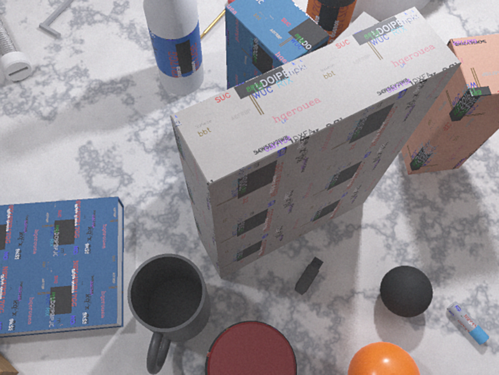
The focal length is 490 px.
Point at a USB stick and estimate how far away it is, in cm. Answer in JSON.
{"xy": [308, 276], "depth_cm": 56.9}
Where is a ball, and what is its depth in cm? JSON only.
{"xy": [406, 291], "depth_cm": 51.8}
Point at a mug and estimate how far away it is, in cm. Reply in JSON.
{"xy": [168, 303], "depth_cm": 55.6}
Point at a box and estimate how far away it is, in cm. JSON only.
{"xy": [306, 137], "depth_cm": 32.2}
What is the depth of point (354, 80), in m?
0.339
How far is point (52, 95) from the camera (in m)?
0.659
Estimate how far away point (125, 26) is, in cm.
70.6
